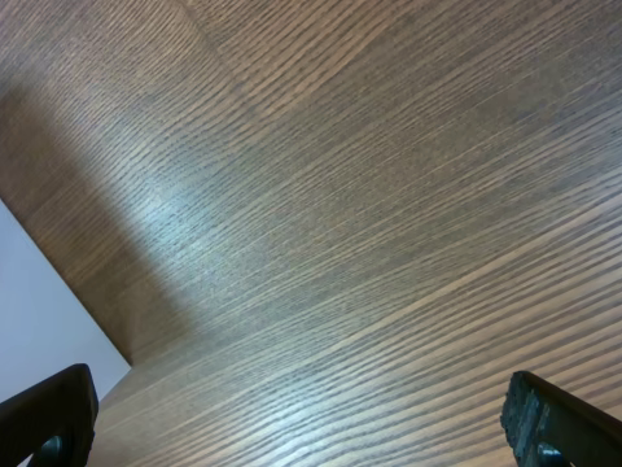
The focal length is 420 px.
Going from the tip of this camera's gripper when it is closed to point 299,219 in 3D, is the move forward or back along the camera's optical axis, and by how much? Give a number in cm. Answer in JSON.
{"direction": "forward", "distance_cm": 13.0}

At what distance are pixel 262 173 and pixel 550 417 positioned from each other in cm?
17.2

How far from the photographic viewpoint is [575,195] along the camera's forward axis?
0.195 metres

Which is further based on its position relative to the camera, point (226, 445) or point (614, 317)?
point (226, 445)

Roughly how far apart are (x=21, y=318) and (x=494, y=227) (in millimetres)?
260

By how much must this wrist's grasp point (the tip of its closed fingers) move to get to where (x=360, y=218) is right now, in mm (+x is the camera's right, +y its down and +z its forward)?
(27, -42, 124)

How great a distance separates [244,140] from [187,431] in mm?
207

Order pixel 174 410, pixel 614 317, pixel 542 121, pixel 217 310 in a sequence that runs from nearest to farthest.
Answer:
pixel 542 121 → pixel 614 317 → pixel 217 310 → pixel 174 410

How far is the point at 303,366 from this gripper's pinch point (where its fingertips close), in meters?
0.166

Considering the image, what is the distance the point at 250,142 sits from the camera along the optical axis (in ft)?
0.713

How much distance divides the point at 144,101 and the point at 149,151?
2.6 centimetres

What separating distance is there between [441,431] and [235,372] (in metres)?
0.130

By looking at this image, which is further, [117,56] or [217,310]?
[217,310]

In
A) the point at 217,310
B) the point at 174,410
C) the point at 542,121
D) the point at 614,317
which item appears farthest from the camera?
the point at 174,410

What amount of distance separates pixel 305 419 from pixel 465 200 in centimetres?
16.8

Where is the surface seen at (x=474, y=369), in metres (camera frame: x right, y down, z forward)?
(0.091, 0.075, 0.233)

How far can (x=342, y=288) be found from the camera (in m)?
0.233

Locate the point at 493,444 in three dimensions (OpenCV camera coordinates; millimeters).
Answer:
(107, 123, 246)

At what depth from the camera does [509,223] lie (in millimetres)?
205

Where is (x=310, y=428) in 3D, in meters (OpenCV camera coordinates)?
(0.000, 0.125, 0.269)

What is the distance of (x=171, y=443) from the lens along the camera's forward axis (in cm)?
29.8

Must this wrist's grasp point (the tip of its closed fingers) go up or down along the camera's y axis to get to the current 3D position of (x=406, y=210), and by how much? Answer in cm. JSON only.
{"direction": "up", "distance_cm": 4.6}

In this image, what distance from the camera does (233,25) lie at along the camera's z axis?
0.201 m

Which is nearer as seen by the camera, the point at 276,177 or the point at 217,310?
the point at 276,177

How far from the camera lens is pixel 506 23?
0.179 metres

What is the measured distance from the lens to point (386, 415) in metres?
0.254

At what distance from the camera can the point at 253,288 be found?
24.4cm
